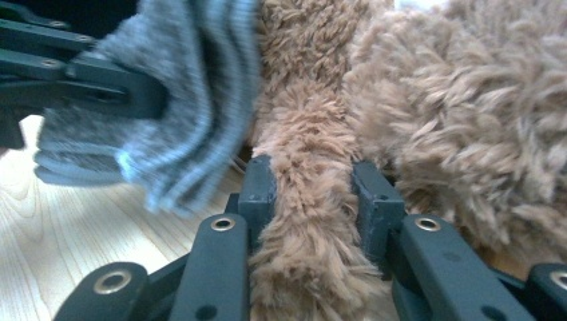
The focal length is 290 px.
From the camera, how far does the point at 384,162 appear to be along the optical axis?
0.087m

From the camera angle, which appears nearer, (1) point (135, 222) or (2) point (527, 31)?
(2) point (527, 31)

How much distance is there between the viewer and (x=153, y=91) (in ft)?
0.465

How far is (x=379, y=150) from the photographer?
0.088 m

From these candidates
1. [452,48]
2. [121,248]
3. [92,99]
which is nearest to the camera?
[452,48]

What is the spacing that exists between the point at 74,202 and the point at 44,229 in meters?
0.027

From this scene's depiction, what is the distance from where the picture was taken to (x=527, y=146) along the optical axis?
0.080 meters

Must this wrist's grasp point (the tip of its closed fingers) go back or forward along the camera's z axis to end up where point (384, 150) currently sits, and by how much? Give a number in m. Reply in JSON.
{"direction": "back", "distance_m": 0.026}

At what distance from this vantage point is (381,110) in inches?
3.33

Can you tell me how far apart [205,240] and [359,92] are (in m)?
0.064

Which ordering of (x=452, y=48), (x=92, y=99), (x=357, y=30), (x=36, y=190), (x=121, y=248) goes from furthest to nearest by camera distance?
(x=36, y=190)
(x=121, y=248)
(x=92, y=99)
(x=357, y=30)
(x=452, y=48)

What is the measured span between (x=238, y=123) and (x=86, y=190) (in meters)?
0.179

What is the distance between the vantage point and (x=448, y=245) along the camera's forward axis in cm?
6.1

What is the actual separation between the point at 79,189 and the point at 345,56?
0.832 feet

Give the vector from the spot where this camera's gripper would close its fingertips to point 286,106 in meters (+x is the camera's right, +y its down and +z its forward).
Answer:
(-0.007, -0.028, 0.005)

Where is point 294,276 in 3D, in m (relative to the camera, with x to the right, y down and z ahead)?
(0.003, 0.029, 0.073)

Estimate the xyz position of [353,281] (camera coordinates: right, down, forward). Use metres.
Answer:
(0.018, 0.031, 0.074)

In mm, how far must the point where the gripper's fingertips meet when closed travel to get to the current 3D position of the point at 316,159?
22

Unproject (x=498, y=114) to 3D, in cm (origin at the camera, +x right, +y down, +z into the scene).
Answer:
(6.2, -1.3, 8.4)

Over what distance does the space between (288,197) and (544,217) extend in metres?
0.066

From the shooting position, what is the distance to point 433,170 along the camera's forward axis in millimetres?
76

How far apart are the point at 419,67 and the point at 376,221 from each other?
43mm

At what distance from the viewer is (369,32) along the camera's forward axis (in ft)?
0.290

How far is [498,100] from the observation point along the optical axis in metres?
0.083

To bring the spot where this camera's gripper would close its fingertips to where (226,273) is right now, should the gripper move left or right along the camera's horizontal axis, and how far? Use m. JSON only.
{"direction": "left", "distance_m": 0.019}

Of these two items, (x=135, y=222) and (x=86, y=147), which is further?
(x=135, y=222)

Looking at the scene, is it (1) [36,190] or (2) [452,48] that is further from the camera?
(1) [36,190]
